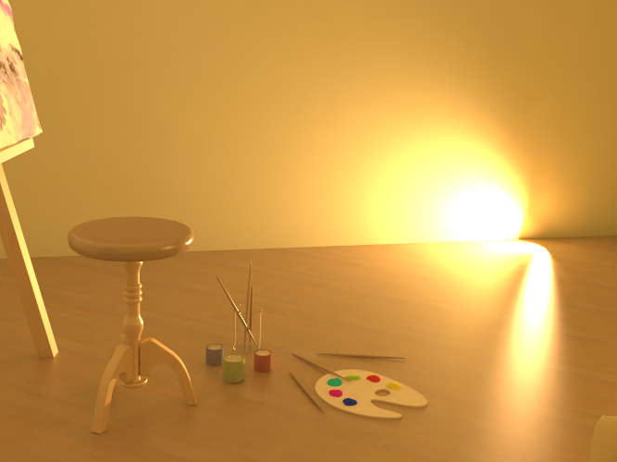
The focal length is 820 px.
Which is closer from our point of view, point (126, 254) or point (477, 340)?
point (126, 254)

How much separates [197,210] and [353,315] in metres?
1.17

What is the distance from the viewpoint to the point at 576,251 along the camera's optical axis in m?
4.49

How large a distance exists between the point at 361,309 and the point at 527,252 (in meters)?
1.40

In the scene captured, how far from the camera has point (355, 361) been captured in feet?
9.53

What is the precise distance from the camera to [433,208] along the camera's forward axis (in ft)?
14.8

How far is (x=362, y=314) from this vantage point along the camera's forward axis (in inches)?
133

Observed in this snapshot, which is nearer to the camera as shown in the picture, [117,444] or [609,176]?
[117,444]

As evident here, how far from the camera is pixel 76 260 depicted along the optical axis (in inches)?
156

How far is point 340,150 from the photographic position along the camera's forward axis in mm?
4277

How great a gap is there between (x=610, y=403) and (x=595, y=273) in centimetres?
156

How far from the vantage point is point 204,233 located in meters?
4.19

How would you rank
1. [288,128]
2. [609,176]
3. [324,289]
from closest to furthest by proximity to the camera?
[324,289] < [288,128] < [609,176]

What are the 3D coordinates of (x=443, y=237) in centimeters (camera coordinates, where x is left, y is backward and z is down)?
(-76, -458, 4)

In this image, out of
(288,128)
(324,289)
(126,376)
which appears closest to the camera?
(126,376)

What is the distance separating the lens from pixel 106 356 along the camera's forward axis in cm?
260

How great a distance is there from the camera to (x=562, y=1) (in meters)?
4.41

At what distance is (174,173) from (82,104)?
1.73 feet

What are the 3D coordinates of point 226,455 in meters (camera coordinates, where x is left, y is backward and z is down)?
(0.22, -2.26, 0.61)

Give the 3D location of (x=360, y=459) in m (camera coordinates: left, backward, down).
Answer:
(-0.14, -2.26, 0.63)

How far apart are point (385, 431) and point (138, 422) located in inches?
28.3

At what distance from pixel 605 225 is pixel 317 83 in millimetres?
2025

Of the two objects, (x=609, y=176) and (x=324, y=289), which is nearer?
(x=324, y=289)
